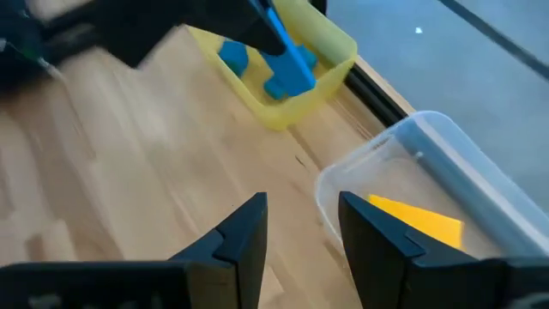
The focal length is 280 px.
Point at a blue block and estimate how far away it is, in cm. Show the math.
Location: (233, 54)
Endpoints: (223, 41), (246, 67)
Apparent size = sqrt((246 - 223)^2 + (67 - 41)^2) = 35 px
Actual size ≈ 4.2 cm
Depth = focal length * actual size / apparent size = 280 * 4.2 / 35 = 33.6 cm
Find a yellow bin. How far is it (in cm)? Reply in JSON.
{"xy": [313, 31], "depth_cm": 35.1}
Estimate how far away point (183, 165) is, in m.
0.328
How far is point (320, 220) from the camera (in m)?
0.296
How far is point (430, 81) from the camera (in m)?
1.357
